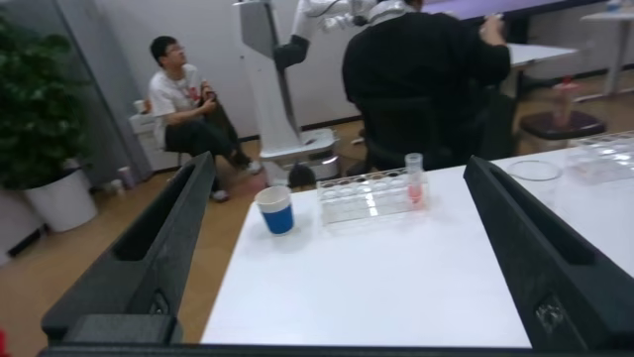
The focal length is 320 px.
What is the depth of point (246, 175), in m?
2.827
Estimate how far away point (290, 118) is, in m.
2.289
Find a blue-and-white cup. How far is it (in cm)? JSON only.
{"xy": [273, 197], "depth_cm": 71.6}
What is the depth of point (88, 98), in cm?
280.3
